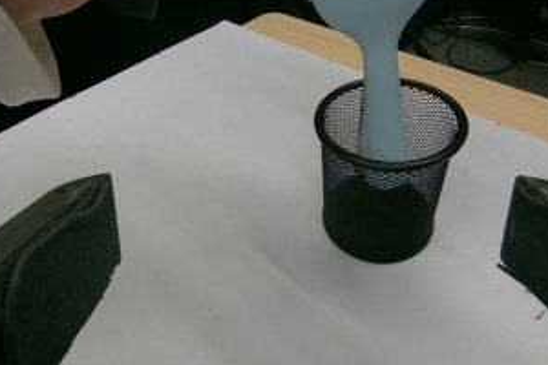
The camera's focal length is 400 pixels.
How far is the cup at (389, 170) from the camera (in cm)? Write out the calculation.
Real span ~ 7.5 cm
Edge pixels: (322, 173), (446, 168)
Apparent span = sqrt((446 - 322)**2 + (173 - 168)**2) = 124 px
Distance = focal length * real span / apparent span = 400 * 7.5 / 124 = 24.2 cm
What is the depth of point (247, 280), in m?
0.281
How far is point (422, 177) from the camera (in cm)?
22.5
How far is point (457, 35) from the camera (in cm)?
171.8
